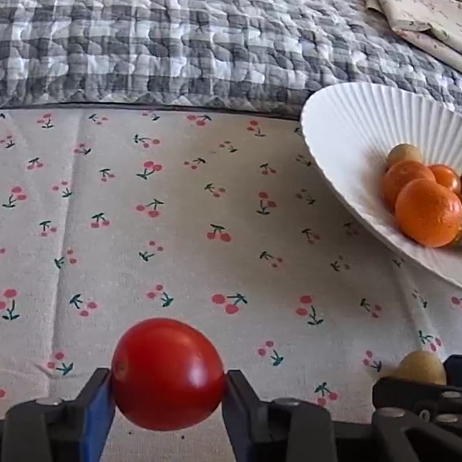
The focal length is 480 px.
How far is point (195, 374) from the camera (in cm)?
13.6
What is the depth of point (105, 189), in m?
0.292
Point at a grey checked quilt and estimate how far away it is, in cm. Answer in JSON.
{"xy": [80, 22], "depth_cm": 33.8}
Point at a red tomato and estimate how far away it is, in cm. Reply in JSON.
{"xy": [166, 376], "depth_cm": 13.5}
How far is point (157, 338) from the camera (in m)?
0.141
